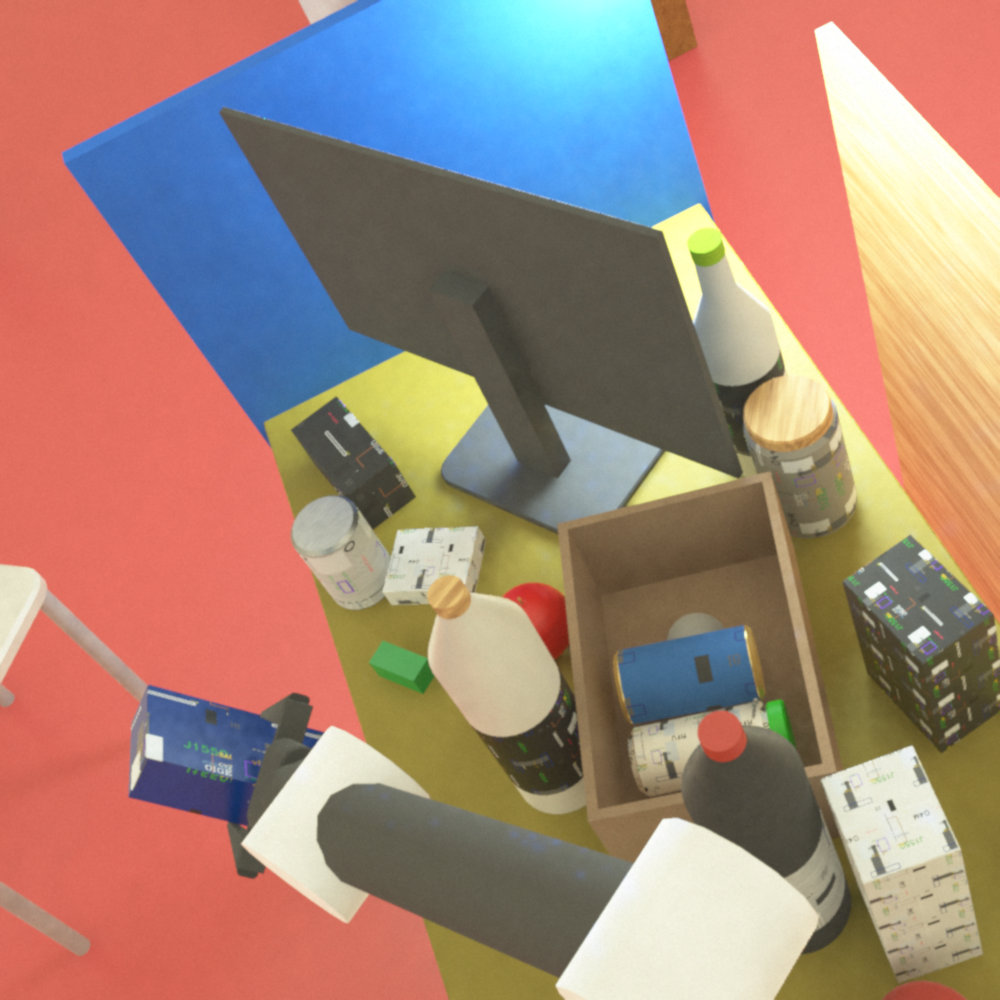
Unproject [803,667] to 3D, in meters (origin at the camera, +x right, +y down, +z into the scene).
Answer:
(0.247, 0.136, 1.219)

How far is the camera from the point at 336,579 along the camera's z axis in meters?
1.51

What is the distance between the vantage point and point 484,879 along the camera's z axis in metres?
0.76

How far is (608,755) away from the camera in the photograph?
1303 millimetres

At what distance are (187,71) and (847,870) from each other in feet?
9.85

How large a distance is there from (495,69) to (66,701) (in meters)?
1.55

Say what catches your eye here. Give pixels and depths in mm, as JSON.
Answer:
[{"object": "can", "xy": [342, 551], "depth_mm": 1478}, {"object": "box", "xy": [432, 561], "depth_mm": 1529}]

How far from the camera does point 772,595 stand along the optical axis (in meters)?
1.41

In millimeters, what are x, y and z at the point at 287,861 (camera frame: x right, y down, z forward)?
(-127, 217, 898)

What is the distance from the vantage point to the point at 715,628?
4.424 feet

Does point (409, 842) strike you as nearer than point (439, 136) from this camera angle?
Yes

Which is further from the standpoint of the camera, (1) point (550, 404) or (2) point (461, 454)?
(2) point (461, 454)

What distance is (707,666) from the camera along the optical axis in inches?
50.27

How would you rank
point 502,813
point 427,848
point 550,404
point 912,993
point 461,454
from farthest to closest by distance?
point 461,454 > point 550,404 > point 502,813 > point 912,993 > point 427,848

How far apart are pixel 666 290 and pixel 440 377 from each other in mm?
568

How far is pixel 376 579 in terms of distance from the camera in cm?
153.1

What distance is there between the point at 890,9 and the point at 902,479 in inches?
45.51

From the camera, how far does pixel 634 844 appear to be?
1.24m
